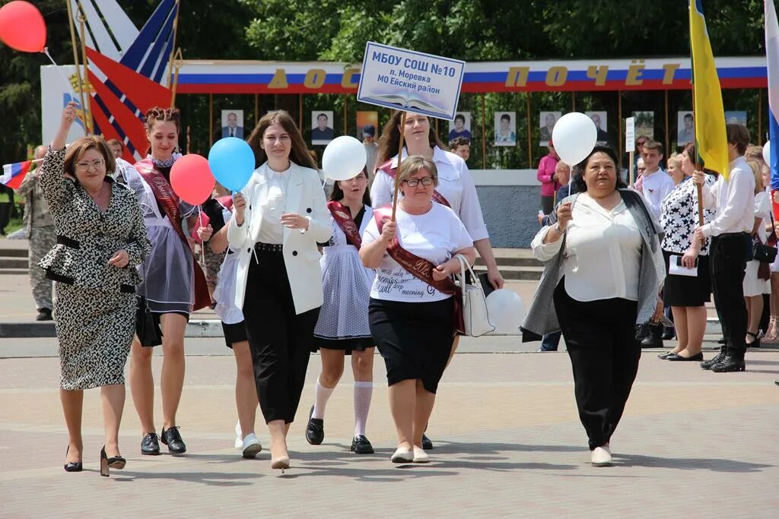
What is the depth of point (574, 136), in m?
14.852
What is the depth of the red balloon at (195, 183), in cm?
1464.1
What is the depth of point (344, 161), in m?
14.977
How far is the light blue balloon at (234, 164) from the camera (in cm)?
1404.7
